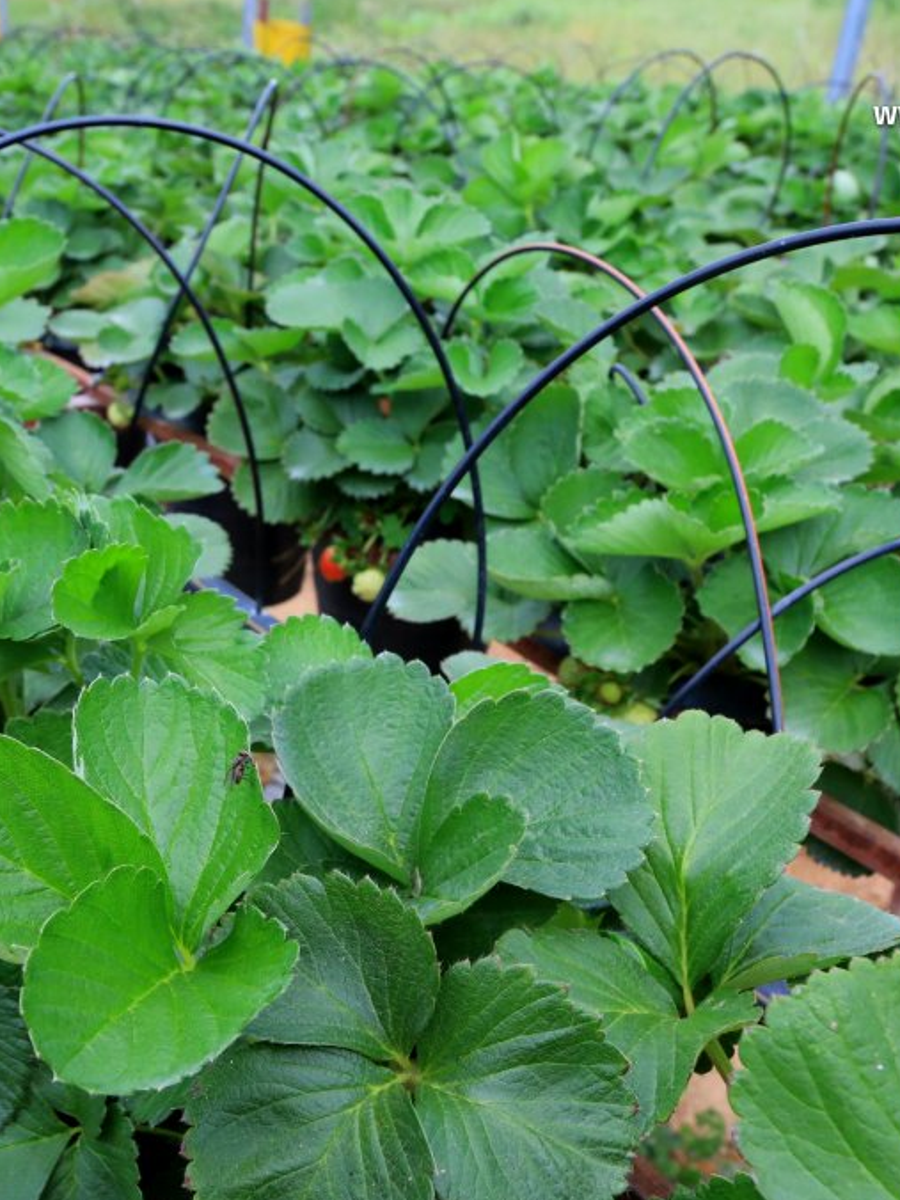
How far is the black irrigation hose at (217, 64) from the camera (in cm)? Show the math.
Edge pixels: (166, 90), (273, 78)
True span ≈ 34.9 cm
Span in the image = sqrt((273 - 166)^2 + (90 - 78)^2) = 108 px
Focal length ≈ 1220 px
Depth = focal length * true span / span in the image = 1220 * 34.9 / 108 = 394.2 cm
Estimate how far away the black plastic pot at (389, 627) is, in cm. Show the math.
Edge pixels: (312, 555), (470, 648)
True span ≈ 18.5 cm
Span in the image = sqrt((470 - 312)^2 + (648 - 555)^2) = 183 px
Depth = focal length * true span / span in the image = 1220 * 18.5 / 183 = 123.3 cm
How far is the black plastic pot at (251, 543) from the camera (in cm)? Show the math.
Edge pixels: (215, 493), (293, 597)
True span ≈ 16.0 cm
Span in the image = sqrt((293 - 215)^2 + (597 - 493)^2) = 130 px
Depth = focal length * true span / span in the image = 1220 * 16.0 / 130 = 150.2 cm
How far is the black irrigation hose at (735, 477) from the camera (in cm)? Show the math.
Edge pixels: (506, 248), (778, 727)
True span ≈ 29.3 cm
Span in the image = sqrt((778 - 506)^2 + (727 - 248)^2) = 551 px
Depth = focal length * true span / span in the image = 1220 * 29.3 / 551 = 64.9 cm
